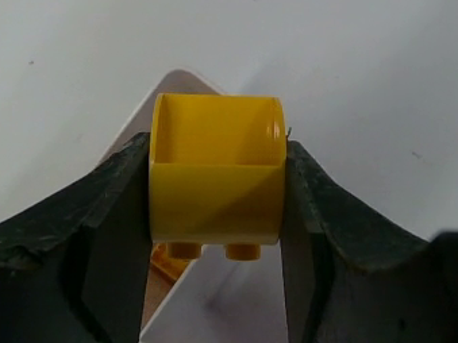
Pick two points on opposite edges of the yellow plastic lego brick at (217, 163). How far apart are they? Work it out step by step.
Actual span ≈ 3.7 cm
Opposite edges: (215, 243), (219, 96)
Span in the image = sqrt((219 - 215)^2 + (243 - 96)^2) = 147 px
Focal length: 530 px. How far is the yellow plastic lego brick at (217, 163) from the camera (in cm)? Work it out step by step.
Depth = focal length * actual span / span in the image = 530 * 3.7 / 147 = 13.3 cm
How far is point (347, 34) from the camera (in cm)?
33.6
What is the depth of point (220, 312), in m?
0.302
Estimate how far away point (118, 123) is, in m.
0.346
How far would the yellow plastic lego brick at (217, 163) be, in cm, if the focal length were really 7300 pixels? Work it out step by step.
Depth = focal length * actual span / span in the image = 7300 * 3.7 / 147 = 183.7 cm
